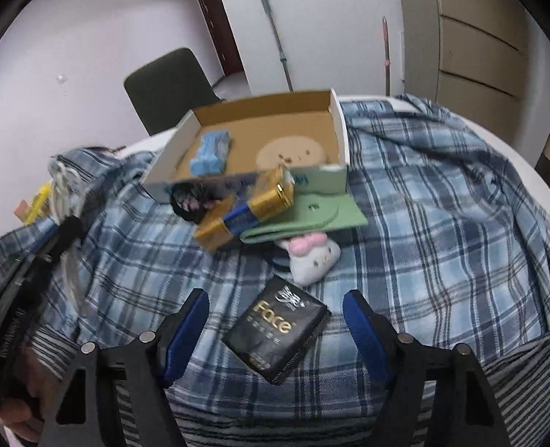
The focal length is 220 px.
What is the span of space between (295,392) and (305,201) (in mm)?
157

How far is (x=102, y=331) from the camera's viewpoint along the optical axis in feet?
0.539

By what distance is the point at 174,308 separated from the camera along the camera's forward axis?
0.177 metres

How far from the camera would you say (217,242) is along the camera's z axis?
177mm

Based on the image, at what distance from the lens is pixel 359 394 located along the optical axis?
0.357 feet

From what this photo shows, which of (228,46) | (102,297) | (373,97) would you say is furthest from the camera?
(228,46)

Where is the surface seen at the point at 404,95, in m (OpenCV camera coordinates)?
(0.251, -0.251, 0.329)

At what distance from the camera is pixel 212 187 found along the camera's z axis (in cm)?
22.4

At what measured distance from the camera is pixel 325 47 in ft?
3.058

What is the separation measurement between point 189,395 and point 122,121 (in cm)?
223.6

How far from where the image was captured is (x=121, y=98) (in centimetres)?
147.1

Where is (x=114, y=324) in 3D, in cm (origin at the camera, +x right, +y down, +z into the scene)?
(-16.9, 10.4, 17.2)

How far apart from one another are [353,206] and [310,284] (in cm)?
7.6

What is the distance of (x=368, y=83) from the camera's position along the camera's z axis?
1.057 metres

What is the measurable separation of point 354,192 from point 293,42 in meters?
1.211

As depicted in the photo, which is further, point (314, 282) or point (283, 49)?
point (283, 49)

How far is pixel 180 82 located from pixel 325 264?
1.044m

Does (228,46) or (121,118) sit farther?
(228,46)

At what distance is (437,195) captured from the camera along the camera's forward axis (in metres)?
0.193

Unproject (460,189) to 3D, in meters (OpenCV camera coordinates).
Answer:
(0.209, -0.042, 0.187)

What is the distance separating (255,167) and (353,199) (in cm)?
12.3

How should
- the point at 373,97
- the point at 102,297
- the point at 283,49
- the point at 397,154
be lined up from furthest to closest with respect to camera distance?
the point at 283,49 → the point at 373,97 → the point at 397,154 → the point at 102,297

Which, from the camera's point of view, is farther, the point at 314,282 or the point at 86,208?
the point at 86,208
